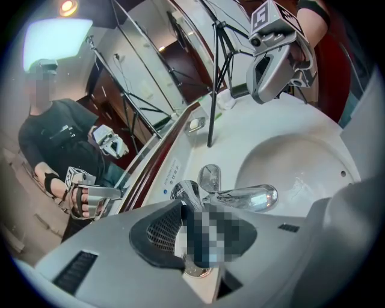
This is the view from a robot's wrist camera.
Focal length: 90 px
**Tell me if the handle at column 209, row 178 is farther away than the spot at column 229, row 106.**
no

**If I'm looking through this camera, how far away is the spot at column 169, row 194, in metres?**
The depth is 0.220 metres.

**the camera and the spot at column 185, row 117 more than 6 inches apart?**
yes

